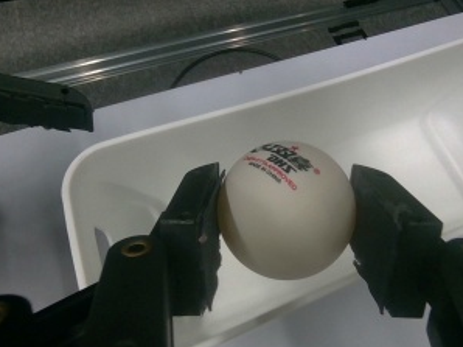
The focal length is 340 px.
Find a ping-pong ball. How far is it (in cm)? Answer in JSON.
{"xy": [266, 210], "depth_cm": 8.0}
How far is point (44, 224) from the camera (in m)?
0.238
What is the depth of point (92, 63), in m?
1.077
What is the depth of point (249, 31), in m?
1.148
